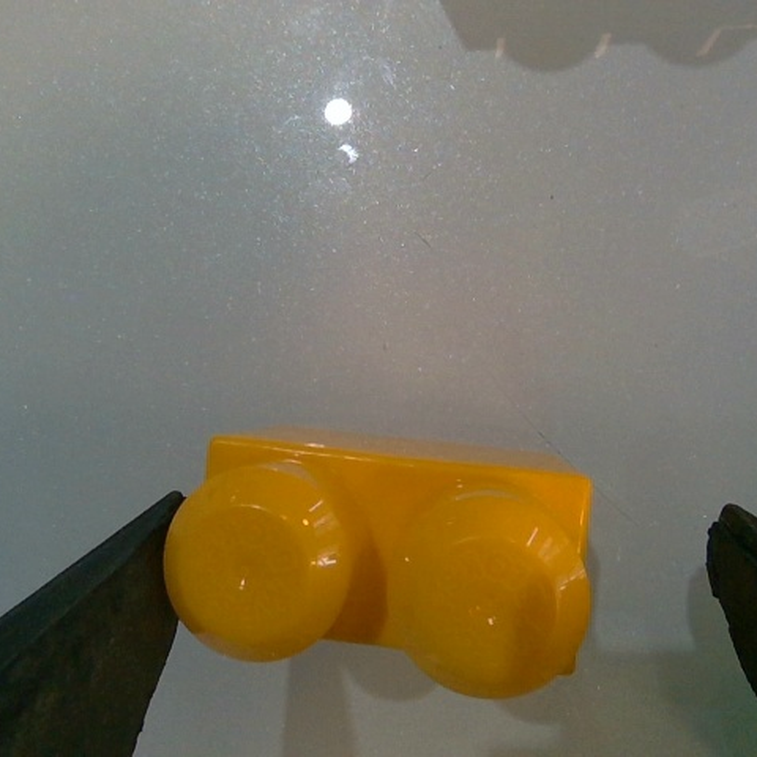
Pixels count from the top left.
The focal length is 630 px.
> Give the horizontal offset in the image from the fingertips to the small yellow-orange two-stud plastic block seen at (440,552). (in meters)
0.003 left
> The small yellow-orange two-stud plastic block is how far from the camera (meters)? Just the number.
0.078
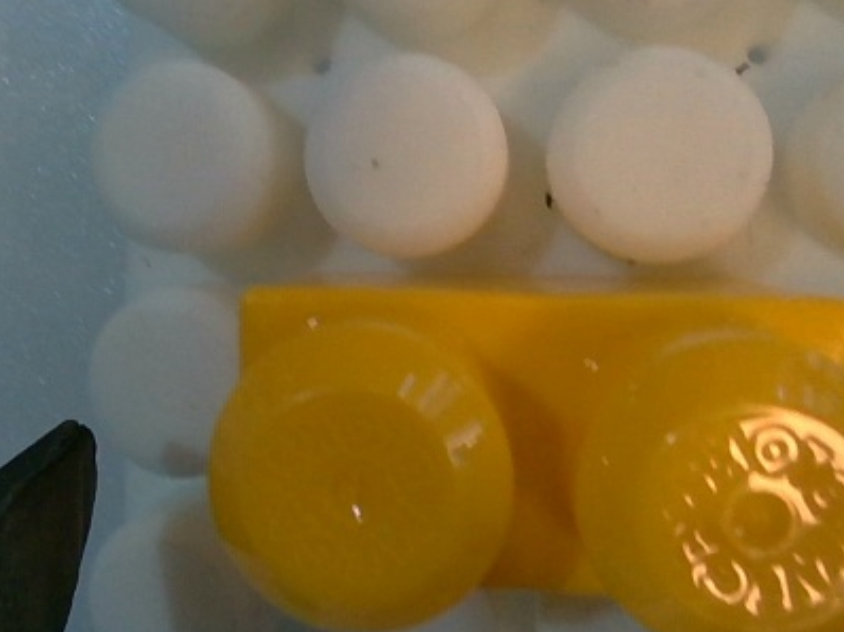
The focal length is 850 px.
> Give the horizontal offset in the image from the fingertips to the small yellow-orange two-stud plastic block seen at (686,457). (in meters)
0.016 right
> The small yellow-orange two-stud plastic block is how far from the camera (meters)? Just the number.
0.065
